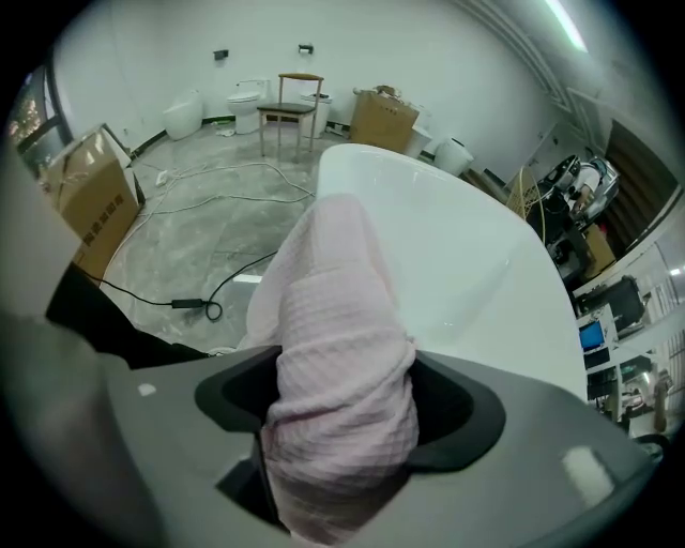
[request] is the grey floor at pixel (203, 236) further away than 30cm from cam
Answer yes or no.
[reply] Yes.
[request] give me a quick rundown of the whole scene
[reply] A grey gripper is holding a pink textured cloth against the rim of a big white tub. Behind it is a room with a shiny grey floor, white toilets along the wall, a wooden chair, cardboard boxes and loose cables. On the right there's a cluttered area with equipment and a lit blue screen.
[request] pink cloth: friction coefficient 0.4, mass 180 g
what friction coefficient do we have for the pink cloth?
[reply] 0.4
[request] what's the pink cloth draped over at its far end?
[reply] the rim of the white tub
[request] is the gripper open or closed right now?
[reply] partly open, around the pink cloth
